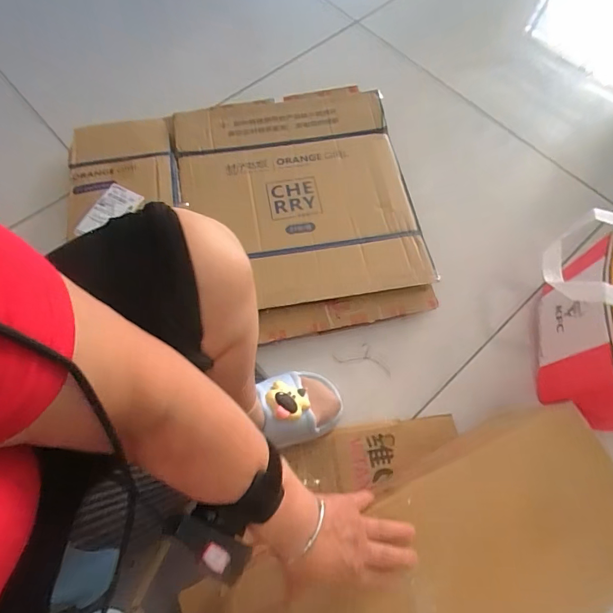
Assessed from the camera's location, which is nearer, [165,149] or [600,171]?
[165,149]

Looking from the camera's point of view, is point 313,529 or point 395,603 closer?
point 313,529

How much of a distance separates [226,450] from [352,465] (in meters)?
0.40

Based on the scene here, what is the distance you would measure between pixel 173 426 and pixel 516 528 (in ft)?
1.33

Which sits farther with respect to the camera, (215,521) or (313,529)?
(313,529)

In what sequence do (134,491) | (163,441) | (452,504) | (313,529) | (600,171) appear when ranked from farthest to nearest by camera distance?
(600,171) → (452,504) → (313,529) → (134,491) → (163,441)

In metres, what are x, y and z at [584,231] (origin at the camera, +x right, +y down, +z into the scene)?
(0.583, -0.157, 0.830)

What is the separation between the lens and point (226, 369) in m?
0.39

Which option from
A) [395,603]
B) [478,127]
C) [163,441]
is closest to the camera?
[163,441]

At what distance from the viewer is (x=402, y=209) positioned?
806 mm

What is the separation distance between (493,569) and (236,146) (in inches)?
33.05

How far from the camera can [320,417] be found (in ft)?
2.09

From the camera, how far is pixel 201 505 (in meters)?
0.33

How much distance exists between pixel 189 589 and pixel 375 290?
1.789 feet

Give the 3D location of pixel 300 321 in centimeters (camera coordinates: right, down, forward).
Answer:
(-1.0, 2.7, 70.4)

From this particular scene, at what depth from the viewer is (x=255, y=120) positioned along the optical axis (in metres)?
0.86

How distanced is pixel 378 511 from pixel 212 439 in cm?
25.7

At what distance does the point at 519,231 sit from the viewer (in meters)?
0.84

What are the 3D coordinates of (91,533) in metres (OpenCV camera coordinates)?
(-0.263, 0.278, 0.485)

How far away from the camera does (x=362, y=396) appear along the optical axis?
0.71 meters

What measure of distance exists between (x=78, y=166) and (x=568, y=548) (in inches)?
39.84

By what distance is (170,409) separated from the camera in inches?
10.55

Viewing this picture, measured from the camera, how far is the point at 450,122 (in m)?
0.92
